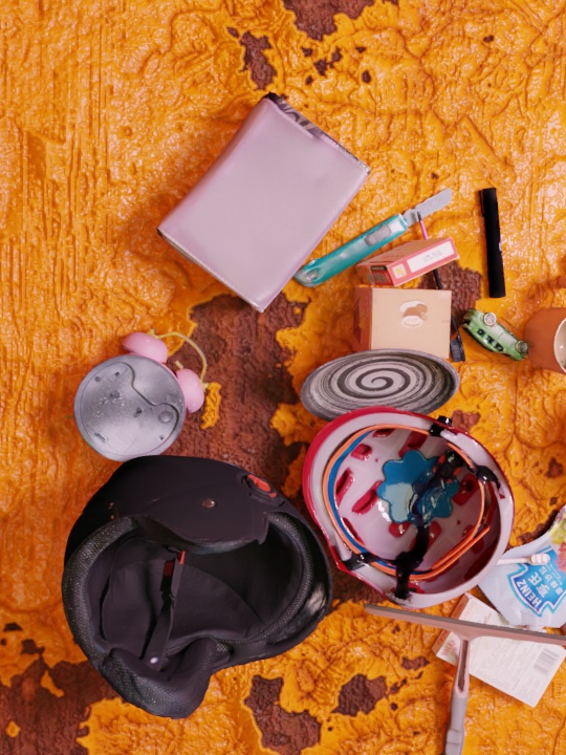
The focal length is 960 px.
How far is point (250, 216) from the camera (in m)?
1.00
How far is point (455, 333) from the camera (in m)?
1.14
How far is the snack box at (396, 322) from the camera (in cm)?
109.9
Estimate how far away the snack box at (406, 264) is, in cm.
106.0
